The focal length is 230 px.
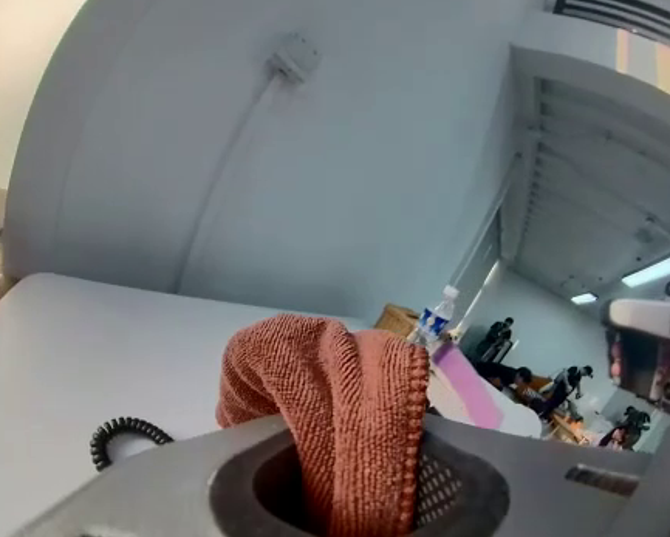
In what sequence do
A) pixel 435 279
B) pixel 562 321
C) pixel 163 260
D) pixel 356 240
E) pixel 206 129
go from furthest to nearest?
1. pixel 562 321
2. pixel 435 279
3. pixel 356 240
4. pixel 163 260
5. pixel 206 129

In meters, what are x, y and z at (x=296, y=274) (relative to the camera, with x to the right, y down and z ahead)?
(-0.114, 0.018, 0.687)

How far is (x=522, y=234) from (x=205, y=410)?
438.1 centimetres

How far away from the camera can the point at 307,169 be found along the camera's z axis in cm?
54.9

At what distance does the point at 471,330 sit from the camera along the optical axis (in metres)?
4.145

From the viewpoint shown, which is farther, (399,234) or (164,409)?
(399,234)

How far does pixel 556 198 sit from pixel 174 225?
10.938ft

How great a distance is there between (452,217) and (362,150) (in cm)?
90.1

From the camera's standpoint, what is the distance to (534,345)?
3.482 metres

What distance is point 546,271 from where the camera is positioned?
366.9cm

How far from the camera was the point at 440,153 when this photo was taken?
2.915 ft

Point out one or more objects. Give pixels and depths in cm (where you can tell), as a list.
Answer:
- cord (102,438)
- cloth (339,423): 7.5 cm

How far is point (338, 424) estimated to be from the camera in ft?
0.244

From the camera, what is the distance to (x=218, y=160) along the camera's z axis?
41.2 cm

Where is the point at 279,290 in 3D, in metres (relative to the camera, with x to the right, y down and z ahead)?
(-0.162, 0.062, 0.669)

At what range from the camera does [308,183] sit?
572mm

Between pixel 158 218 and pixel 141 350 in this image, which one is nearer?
pixel 141 350

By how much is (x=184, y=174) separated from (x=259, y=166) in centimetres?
15.1
